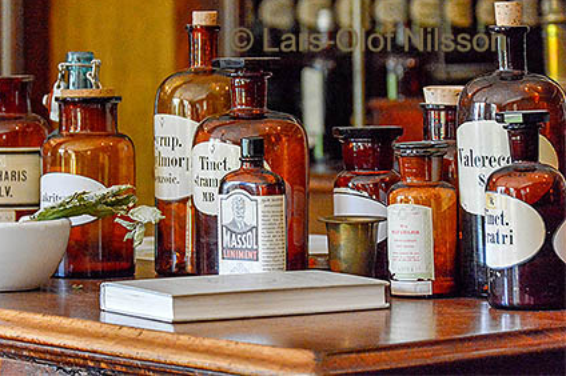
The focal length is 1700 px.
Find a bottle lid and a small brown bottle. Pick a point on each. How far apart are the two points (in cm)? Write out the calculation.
Bottle lid: at (366, 132), depth ≈ 151.9 cm
Small brown bottle: at (251, 216), depth ≈ 145.2 cm
Offset across the image ≈ 12.6 cm
Depth offset = 151.9 − 145.2 = 6.7 cm
Distance = √(offset across the image² + depth offset²) = √(12.6² + 6.7²) = 14.3 cm
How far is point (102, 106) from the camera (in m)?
1.646
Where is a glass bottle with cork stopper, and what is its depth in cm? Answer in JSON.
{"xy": [178, 142], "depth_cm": 163.5}
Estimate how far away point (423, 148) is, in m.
1.452
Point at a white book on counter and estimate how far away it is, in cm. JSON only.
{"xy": [242, 296], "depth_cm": 134.4}
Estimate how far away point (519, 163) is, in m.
1.371
